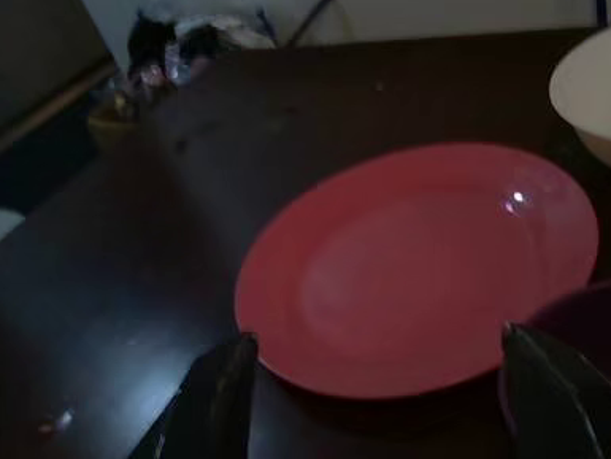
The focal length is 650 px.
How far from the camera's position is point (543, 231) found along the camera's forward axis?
36.2 cm

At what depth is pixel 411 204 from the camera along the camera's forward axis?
43.0 cm

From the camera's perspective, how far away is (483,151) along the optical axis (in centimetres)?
42.9

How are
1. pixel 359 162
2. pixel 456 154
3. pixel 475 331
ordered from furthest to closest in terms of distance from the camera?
pixel 359 162 > pixel 456 154 > pixel 475 331

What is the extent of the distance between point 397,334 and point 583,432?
0.27m

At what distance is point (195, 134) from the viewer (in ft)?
2.19

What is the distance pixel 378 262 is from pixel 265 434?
0.424 ft

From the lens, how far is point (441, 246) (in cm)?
38.8

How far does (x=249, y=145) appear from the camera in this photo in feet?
1.97

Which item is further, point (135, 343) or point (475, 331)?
point (135, 343)

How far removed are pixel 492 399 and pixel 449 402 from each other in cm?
2.0

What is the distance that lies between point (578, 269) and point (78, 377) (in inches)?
12.06

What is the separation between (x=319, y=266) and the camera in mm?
411

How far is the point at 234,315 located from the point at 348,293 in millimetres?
75

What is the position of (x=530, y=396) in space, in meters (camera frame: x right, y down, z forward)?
(0.034, 0.025, 0.094)

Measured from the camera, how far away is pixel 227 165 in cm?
58.0

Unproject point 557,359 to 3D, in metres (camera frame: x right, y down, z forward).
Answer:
(0.036, 0.018, 0.090)

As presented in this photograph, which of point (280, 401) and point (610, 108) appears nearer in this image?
point (280, 401)

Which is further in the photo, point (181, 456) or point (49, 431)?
point (49, 431)

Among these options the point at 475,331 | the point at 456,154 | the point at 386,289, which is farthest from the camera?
the point at 456,154

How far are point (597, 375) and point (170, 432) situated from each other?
57 mm

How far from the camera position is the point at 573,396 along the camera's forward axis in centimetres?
7.9

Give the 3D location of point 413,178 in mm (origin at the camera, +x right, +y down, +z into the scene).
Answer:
(74, -35, 444)
